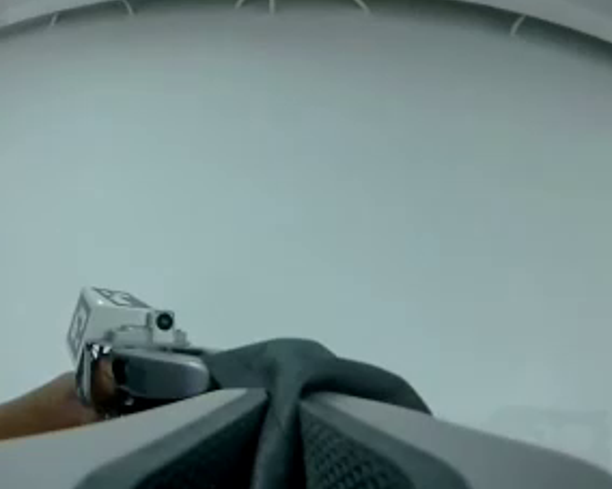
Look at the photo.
Input: is the surface at (x=328, y=330) nearer to camera compared to the surface at (x=151, y=104)
True or false?
Output: true
Input: Is the distance from the camera to the surface at (x=496, y=171) smaller than the distance from the camera to the surface at (x=52, y=106)? True or false?
Output: true
Input: Depth estimate for the surface at (x=44, y=95), please.
Output: 114.1 centimeters
Input: If I'm looking through this camera, how far away is the surface at (x=50, y=52)?
Output: 124.7 centimeters
